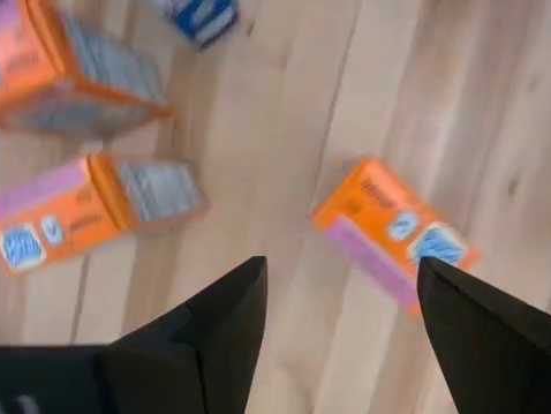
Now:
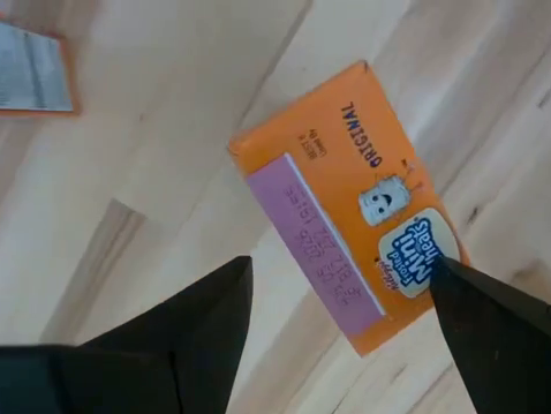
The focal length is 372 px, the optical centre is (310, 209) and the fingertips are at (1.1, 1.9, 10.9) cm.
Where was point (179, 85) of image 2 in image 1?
[269, 169]
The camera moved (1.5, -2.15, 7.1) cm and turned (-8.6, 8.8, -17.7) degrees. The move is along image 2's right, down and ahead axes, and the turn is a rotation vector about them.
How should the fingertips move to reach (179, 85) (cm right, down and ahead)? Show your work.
Match in image 1: (269, 169)
Lens distortion: small
With the camera's turn undone = (269, 169) rotated by (8.6, -8.8, 17.7) degrees = (232, 90)
Shift in x = 232 - 179 = 53 px
Pixels from centre = 232 - 310 = -78 px
Depth = (focal length × move right - pixels from centre × move ahead) / shift = (372 × 1.5 - (-78) × 7.1) / 53 = (558 - (-553.8)) / 53 = 1111.8 / 53 = 21.0 cm
Right of the camera = (x - centre x) × depth / focal length = (179 - 310) × 21.0 / 372 = -7.4 cm
Down from the camera = (y - centre y) × depth / focal length = (85 - 209) × 21.0 / 372 = -7.0 cm
From the fingertips = (right, down, depth) - fingertips = (-7.4, -7.0, 21.0) - (1.1, 1.9, 10.9) = (-8.5, -8.9, 10.1) cm
Between the fingers? no
